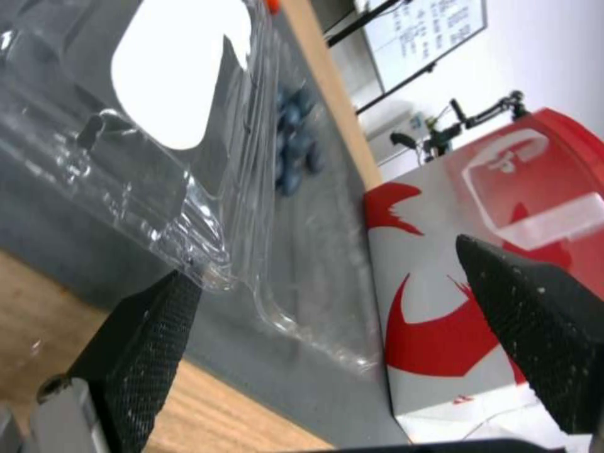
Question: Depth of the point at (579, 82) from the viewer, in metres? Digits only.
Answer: 2.686

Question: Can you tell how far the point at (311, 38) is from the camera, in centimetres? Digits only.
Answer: 55.5

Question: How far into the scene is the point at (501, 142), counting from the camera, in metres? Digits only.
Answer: 0.398

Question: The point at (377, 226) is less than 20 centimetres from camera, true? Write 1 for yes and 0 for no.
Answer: 0

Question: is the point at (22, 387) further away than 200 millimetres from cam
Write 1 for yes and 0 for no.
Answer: 0

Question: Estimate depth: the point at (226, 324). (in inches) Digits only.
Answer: 6.1

